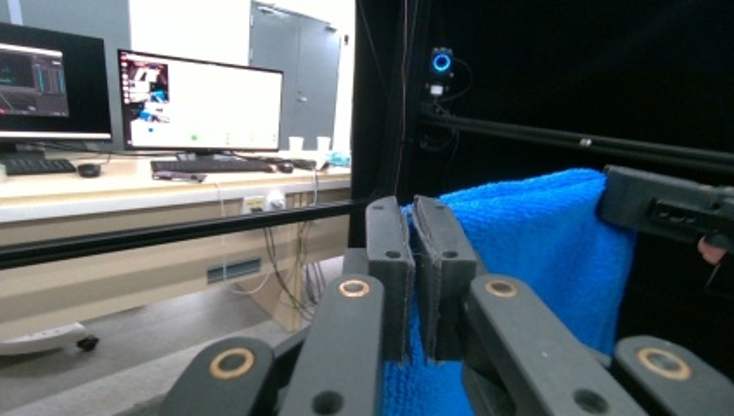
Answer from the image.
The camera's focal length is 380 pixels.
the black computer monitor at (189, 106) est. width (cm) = 36.1
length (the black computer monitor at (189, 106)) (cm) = 60.1
